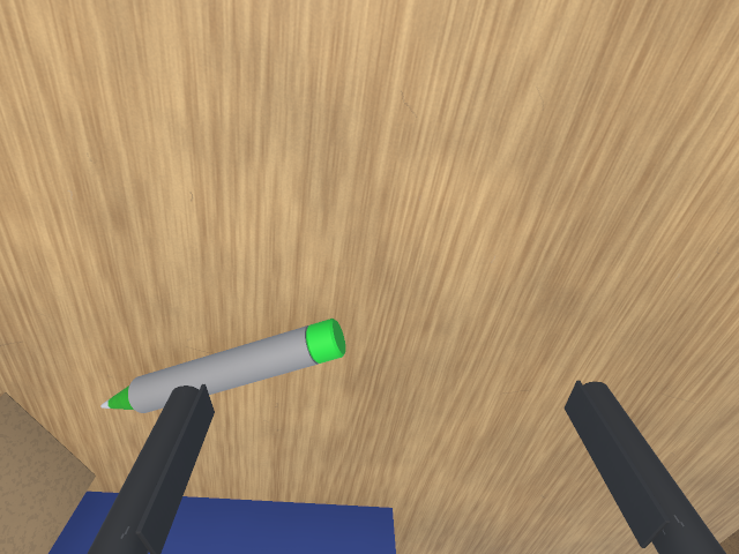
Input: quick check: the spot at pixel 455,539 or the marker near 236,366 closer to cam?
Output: the marker near 236,366
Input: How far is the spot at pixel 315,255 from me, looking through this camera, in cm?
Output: 14.8 centimetres
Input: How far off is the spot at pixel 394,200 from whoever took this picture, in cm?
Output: 13.7 centimetres
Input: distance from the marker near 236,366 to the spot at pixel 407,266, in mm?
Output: 83 millimetres
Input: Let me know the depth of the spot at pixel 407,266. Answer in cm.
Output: 15.2 centimetres
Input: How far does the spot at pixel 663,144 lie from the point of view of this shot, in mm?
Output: 130 millimetres
